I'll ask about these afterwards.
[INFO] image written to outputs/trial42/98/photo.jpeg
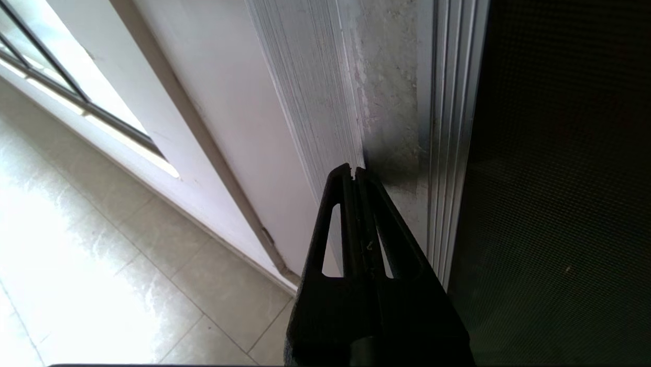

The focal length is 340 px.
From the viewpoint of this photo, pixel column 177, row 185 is 1.5 m away.
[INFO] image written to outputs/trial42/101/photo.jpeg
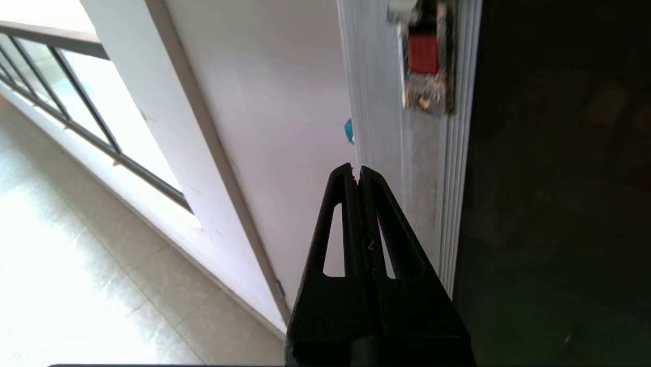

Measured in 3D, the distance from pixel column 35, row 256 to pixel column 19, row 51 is 1.5 m.
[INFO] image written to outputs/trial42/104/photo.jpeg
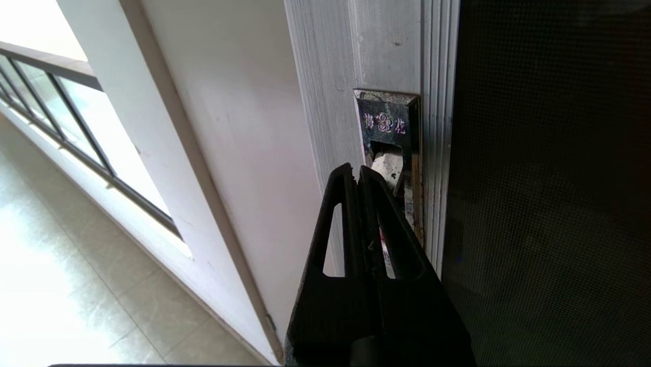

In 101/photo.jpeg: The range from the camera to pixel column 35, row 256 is 2.3 m.
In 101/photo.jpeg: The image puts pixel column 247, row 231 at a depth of 1.1 m.
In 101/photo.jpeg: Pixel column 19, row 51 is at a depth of 2.4 m.
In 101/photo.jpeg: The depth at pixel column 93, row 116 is 1.9 m.
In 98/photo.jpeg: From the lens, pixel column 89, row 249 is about 1.9 m away.
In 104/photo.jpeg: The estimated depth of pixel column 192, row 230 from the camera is 1.2 m.
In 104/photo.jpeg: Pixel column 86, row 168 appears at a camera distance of 2.3 m.
